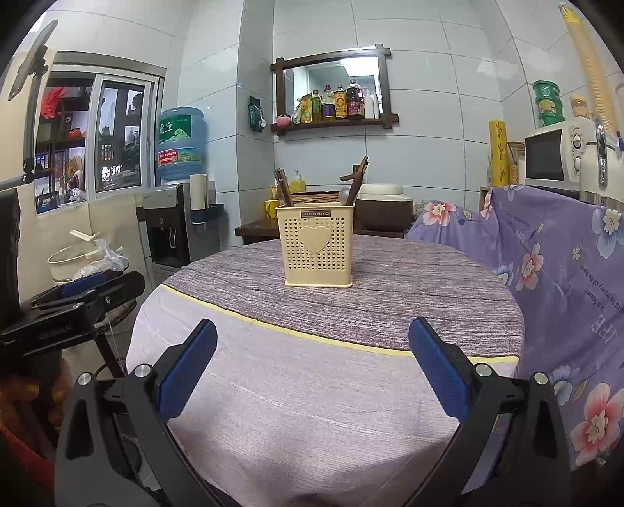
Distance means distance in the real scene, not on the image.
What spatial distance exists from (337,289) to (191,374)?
1.249 feet

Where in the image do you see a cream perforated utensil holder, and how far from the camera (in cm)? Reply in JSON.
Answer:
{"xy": [316, 245], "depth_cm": 43.8}

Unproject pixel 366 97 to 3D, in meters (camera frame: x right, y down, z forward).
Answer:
(0.298, -0.865, 1.122)

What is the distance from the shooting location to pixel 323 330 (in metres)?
0.32

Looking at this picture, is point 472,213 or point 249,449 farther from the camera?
point 472,213

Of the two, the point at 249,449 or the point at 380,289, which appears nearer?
the point at 249,449

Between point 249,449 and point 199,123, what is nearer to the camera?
point 249,449

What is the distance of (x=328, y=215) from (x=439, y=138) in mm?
1153

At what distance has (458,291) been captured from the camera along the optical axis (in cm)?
38.9

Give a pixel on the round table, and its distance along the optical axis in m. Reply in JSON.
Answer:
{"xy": [312, 390], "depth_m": 0.218}

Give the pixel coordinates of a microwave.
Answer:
(553, 158)

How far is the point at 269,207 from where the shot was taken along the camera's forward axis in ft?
4.52

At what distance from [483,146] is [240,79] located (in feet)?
4.67

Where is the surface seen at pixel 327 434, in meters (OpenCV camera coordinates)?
(0.012, 0.158, 0.163)

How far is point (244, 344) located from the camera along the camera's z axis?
0.30 metres

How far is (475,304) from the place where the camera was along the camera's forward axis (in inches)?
13.26

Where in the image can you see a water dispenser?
[171, 222]

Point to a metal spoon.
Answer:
(345, 194)

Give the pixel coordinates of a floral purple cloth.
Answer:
(553, 265)

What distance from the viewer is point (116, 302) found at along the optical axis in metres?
0.12

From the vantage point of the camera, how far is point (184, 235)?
103.3cm

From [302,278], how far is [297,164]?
1.15 meters

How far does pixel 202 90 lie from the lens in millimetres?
1066
